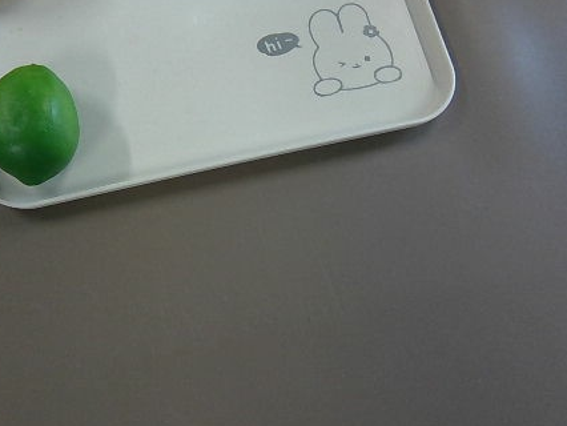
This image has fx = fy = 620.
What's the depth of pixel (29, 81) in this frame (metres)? 0.339 metres
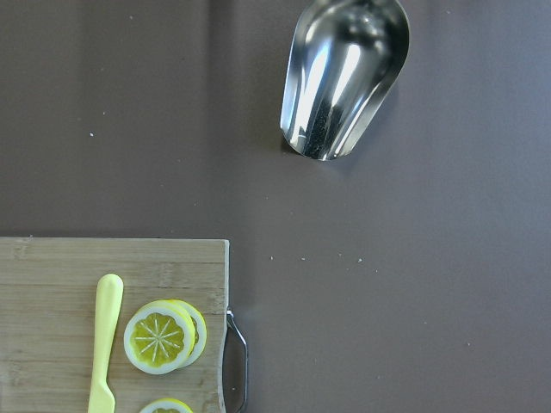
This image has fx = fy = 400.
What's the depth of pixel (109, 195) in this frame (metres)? 0.374 metres
